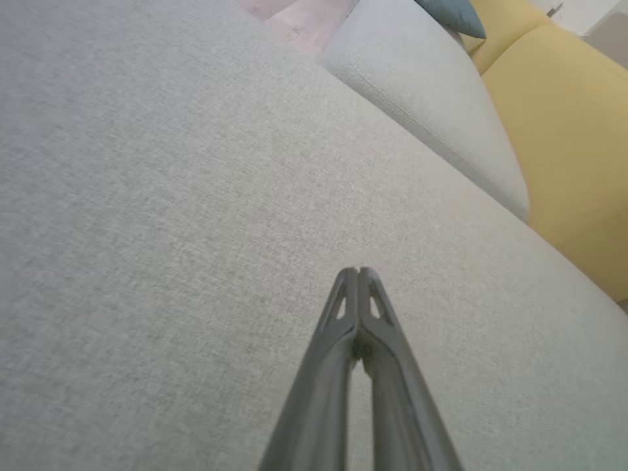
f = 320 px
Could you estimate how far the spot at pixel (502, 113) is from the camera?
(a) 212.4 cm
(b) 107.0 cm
b

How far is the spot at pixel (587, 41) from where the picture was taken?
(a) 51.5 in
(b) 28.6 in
a

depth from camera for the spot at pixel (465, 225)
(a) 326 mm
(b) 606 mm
a

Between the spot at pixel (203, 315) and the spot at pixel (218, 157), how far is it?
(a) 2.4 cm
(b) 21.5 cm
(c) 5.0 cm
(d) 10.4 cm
d

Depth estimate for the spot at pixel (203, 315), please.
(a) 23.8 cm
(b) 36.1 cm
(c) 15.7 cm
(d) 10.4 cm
c

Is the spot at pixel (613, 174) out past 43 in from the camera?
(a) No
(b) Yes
a

